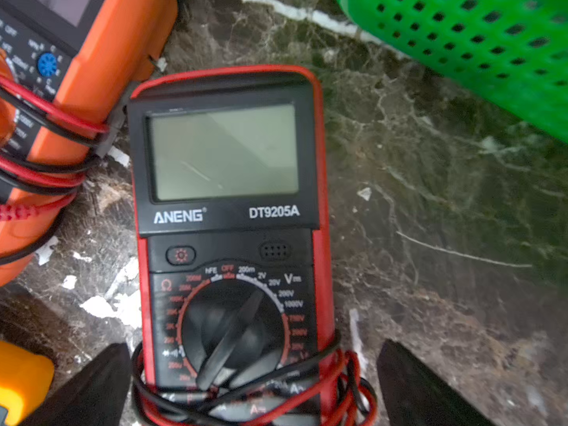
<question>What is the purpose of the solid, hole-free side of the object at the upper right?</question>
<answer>Its visible side is perforated, not solid.</answer>
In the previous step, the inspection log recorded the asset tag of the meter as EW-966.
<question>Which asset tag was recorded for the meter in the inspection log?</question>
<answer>The asset tag recorded for the meter was EW-966.</answer>
<question>Could you estimate how far the surface at (x=477, y=157) is from the camera? In mm, please.</question>
<answer>144 millimetres</answer>
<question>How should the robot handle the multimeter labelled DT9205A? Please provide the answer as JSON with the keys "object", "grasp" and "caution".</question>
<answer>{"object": "DT9205A multimeter", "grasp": "Grip the body firmly by its two long sides, above the wrapped leads.", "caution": "Avoid pressing on the display, turning the dial or snagging the leads."}</answer>
<question>Which is closer to where the photo was taken from, the red multimeter at (x=229, y=216) or the surface at (x=423, y=415)?</question>
<answer>The surface at (x=423, y=415)</answer>
<question>Which has more distance from the camera: the surface at (x=543, y=400) or the surface at (x=322, y=164)?</question>
<answer>The surface at (x=543, y=400)</answer>
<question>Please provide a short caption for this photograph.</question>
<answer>An ANENG multimeter with its leads wrapped around it lies on a dark marbled surface beside other items.</answer>
<question>Tell me the distance between the red multimeter at (x=229, y=216) and the surface at (x=71, y=281). In mm, please.</question>
<answer>113 millimetres</answer>
